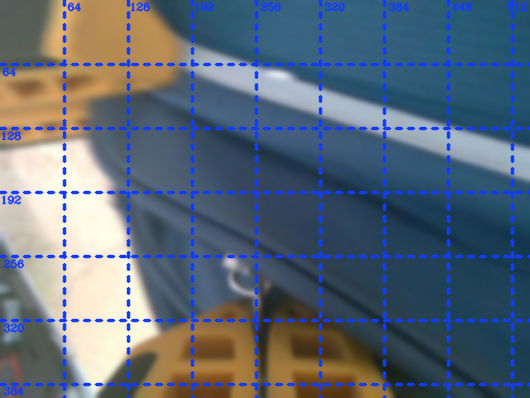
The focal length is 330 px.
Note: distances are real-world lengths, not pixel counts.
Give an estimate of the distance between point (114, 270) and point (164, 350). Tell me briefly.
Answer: Estimated: 0.206 metres.
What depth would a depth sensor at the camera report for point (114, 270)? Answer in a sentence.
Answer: I'd say 0.246 metres.
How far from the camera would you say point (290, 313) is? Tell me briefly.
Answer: Around 0.080 metres.
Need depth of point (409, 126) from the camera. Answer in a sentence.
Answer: I'd say 0.081 metres.
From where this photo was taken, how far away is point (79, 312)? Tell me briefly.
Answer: Estimated at 0.262 metres.
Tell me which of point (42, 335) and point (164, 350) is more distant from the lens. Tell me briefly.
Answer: Point (42, 335), by depth.
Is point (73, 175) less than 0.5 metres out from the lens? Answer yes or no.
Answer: Yes.
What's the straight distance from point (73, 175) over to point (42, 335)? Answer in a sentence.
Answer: I'd say 0.138 metres.
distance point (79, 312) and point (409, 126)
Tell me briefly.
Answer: roughly 0.282 metres
